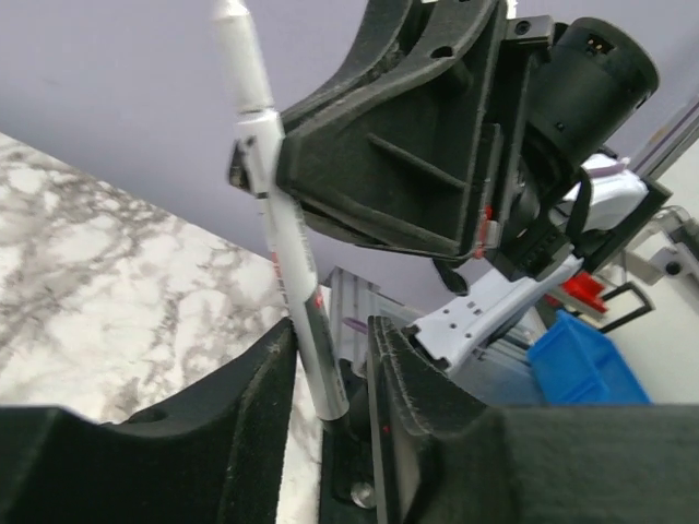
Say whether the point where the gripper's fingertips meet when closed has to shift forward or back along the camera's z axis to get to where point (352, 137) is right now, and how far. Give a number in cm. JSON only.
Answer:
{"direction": "back", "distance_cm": 2.2}

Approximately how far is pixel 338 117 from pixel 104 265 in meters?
0.518

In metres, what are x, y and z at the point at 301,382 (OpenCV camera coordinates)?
(-0.058, 0.147, 0.577)

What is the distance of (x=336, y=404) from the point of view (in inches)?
5.62

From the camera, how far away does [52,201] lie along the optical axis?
0.584m

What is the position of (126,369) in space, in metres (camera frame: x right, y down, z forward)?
(-0.220, 0.106, 0.464)

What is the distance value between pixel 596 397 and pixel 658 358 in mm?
1881

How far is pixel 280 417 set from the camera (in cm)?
10.8

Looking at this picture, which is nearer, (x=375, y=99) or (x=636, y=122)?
(x=375, y=99)

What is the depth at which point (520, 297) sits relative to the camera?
49.6 centimetres

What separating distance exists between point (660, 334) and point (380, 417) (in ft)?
8.898

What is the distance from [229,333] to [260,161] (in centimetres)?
49.4

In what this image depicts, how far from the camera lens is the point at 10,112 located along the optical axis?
659 millimetres

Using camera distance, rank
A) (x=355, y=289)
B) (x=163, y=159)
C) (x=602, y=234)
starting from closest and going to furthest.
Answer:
(x=602, y=234)
(x=163, y=159)
(x=355, y=289)

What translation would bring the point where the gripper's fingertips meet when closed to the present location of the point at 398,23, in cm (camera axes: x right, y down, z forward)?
(2.3, -10.8, 2.4)

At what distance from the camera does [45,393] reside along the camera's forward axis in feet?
1.331

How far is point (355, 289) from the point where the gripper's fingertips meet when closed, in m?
0.644

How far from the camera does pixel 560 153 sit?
0.240 m

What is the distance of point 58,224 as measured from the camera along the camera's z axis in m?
0.562

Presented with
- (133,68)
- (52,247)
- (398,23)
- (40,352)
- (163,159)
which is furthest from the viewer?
(163,159)

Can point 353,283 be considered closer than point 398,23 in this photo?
No

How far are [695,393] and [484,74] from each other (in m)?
2.467

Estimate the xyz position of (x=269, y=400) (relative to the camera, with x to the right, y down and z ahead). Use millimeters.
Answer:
(-16, 28, 94)

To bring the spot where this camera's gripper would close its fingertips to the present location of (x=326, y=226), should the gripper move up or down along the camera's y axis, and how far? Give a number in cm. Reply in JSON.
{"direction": "up", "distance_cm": 3.2}

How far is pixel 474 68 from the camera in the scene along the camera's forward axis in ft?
0.551

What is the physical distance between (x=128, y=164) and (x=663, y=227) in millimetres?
759

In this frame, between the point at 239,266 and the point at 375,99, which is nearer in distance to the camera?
the point at 375,99
